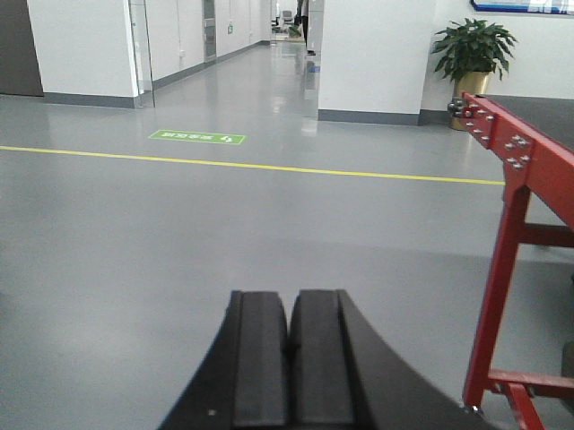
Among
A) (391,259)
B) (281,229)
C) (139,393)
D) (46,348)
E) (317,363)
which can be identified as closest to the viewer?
(317,363)

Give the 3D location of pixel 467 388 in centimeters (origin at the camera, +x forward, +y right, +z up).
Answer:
(114.9, 47.2, -49.5)

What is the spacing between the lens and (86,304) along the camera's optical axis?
5.073ft

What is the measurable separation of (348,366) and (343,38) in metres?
4.014

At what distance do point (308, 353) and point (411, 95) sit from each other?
13.395 ft

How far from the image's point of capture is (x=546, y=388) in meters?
1.101

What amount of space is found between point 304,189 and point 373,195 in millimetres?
393

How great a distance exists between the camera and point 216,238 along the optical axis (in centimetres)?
198.7

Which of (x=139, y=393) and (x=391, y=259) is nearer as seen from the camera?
(x=139, y=393)

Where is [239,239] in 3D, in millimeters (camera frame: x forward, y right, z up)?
(1986, -210, -188)

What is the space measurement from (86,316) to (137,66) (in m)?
3.196

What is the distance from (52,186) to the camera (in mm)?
2470

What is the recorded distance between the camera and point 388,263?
6.036 feet

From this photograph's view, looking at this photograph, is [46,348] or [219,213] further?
[219,213]

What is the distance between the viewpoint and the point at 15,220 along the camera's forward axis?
2086 mm

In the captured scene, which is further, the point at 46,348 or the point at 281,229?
the point at 281,229

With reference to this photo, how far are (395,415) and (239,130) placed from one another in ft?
11.948

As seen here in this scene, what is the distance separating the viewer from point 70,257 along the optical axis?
1814 mm

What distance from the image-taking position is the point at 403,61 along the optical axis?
3.825m

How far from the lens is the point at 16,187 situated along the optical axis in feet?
8.008

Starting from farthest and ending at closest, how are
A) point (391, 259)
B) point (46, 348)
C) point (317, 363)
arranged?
point (391, 259), point (46, 348), point (317, 363)

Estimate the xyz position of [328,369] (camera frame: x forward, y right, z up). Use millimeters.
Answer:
(97, 9, -38)

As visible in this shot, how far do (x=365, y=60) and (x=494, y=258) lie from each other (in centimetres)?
313.1
